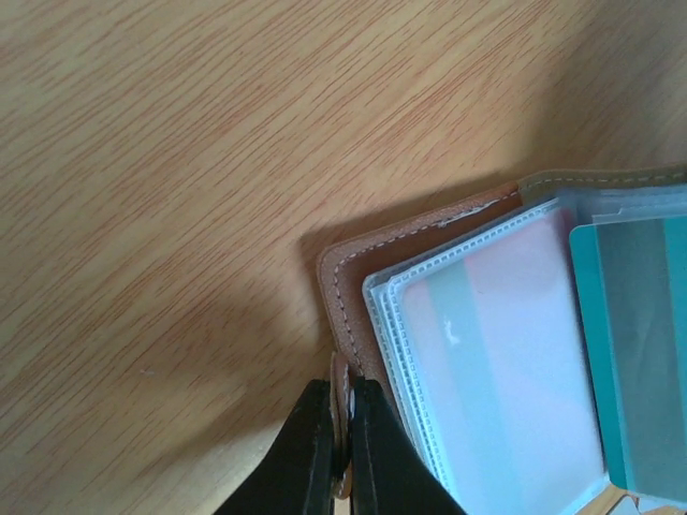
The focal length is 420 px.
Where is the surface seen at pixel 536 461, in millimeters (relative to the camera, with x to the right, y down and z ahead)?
(53, 57, 113)

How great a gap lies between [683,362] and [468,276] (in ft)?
0.196

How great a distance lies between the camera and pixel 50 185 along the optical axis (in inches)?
2.97

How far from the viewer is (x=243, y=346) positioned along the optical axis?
0.304 ft

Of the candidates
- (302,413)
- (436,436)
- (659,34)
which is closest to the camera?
(302,413)

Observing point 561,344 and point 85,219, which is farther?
point 561,344

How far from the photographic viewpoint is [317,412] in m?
0.076

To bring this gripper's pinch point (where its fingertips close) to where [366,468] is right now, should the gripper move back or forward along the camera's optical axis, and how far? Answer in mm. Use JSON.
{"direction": "back", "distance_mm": 34}

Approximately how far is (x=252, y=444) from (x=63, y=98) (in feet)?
0.266

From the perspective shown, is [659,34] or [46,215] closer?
[46,215]

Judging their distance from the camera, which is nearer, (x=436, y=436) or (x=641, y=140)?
(x=436, y=436)

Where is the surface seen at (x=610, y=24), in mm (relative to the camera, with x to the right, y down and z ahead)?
(76, -64, 117)

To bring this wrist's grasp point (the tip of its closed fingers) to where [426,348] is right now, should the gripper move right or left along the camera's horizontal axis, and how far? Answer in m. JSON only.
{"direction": "right", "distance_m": 0.019}

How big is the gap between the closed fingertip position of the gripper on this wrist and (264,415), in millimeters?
19

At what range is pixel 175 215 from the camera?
0.084 meters

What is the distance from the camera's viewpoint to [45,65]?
0.073 m

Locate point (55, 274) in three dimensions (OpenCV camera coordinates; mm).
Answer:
(-53, 4, 78)

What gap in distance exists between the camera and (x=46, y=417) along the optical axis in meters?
0.081

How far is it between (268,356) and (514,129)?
0.085 metres

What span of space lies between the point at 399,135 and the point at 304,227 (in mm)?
31

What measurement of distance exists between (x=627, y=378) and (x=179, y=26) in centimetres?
13.6

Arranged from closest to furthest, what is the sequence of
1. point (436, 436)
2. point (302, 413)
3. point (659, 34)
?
1. point (302, 413)
2. point (436, 436)
3. point (659, 34)

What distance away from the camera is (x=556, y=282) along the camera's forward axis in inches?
4.30

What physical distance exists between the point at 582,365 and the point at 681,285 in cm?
3.2

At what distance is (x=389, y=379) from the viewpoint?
9.5cm

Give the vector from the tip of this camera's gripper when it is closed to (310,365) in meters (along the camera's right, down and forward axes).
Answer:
(-0.008, -0.008, 0.004)

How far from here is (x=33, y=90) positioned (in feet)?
0.238
